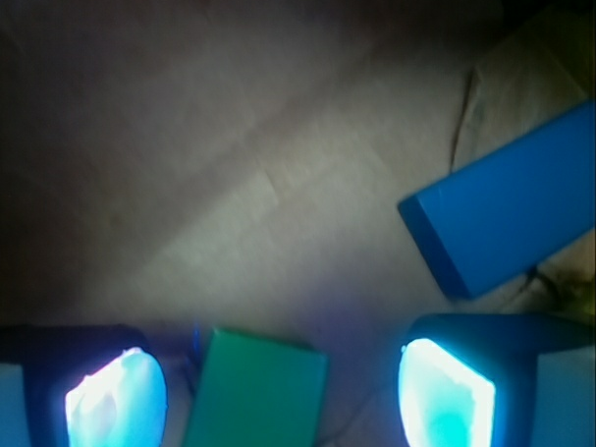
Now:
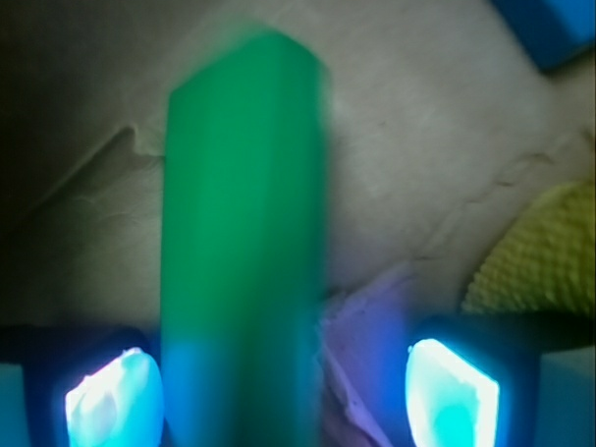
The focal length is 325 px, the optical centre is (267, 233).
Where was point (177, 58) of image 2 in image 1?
[155, 267]
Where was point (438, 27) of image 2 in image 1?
[363, 254]
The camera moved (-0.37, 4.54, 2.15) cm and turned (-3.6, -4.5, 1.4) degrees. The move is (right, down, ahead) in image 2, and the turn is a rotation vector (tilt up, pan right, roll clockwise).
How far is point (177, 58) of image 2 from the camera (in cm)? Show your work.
Match in image 1: (155, 267)
Lens distortion: small
Corrected for the turn = (155, 267) rotated by (3.6, 4.5, -1.4) degrees = (184, 248)
Shift in y = 248 - 58 = 190 px
Pixels from centre = 248 - 233 = 15 px
Depth = (focal length · move down - pixels from centre · move ahead) / shift = (325 · 4.54 - 15 · 2.15) / 190 = (1475.5 - 32.25) / 190 = 1443.25 / 190 = 7.6 cm
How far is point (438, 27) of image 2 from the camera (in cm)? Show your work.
Match in image 1: (363, 254)
Lens distortion: too large to triangulate
Depth ≈ 6.8 cm
